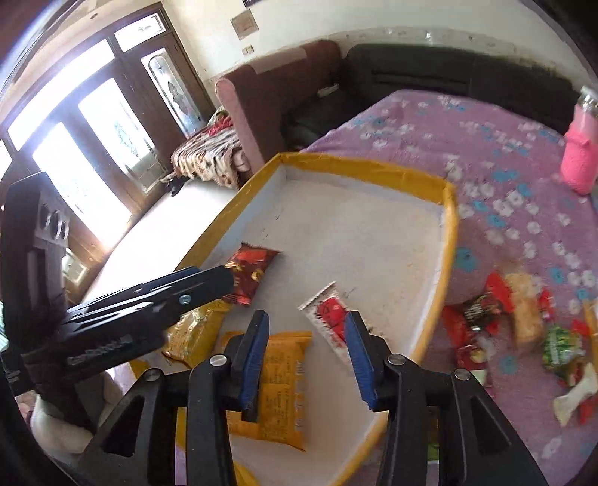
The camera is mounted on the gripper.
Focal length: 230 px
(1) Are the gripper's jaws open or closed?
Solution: Open
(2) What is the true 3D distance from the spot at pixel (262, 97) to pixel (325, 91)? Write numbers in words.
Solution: forty-six centimetres
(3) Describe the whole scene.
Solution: A gripper reaches over a shallow white tray with a yellow rim, which holds several packaged snacks. The tray rests on a purple floral cloth, with more wrapped items lying to its right. Behind it are dark and maroon seating and a wooden-framed doorway with bright glass panes.
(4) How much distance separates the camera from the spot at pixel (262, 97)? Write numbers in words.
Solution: one hundred one centimetres
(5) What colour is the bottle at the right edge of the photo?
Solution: Pink
